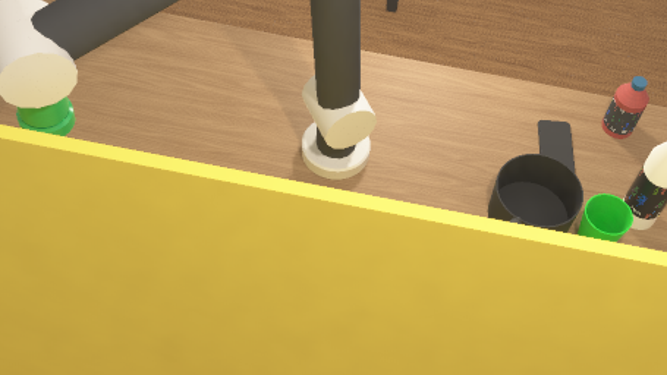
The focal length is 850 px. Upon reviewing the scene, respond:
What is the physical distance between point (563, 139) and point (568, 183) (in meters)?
0.160

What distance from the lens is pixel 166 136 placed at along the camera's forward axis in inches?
69.43

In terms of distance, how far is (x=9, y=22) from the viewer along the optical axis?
1176 millimetres

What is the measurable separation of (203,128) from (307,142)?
0.225m

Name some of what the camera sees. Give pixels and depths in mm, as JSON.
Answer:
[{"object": "phone", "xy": [556, 141], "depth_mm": 1790}, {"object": "bottle", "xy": [661, 175], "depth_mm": 1535}, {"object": "cup", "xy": [606, 218], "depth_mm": 1635}]

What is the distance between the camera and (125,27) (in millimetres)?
1203

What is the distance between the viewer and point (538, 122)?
1.817 metres

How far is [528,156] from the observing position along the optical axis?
1660 mm

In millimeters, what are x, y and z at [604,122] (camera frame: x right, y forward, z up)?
(585, 1812, 141)

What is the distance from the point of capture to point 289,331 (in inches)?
55.85

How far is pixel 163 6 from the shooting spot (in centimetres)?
120.3

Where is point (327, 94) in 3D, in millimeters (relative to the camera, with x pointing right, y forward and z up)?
(-10, 1547, 169)

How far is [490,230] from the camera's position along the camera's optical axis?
1054 mm
